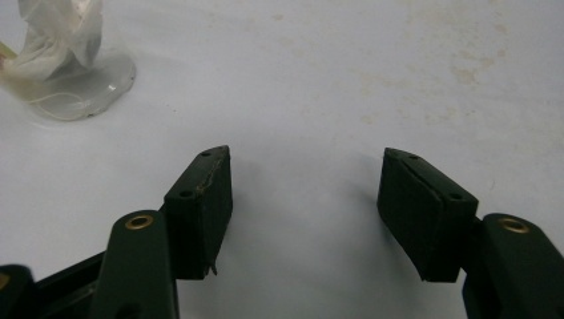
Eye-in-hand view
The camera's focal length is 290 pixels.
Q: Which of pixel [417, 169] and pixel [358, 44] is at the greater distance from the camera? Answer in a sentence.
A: The farther one is pixel [358, 44].
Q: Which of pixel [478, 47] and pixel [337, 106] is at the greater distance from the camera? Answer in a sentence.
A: The farther one is pixel [478, 47].
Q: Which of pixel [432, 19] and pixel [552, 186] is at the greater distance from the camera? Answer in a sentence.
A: The farther one is pixel [432, 19].
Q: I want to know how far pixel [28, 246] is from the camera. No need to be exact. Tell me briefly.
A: Estimated at 99mm.
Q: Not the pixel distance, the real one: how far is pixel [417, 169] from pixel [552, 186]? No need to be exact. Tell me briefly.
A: ~80mm
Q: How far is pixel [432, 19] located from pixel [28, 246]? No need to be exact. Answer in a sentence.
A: My estimate is 216mm.
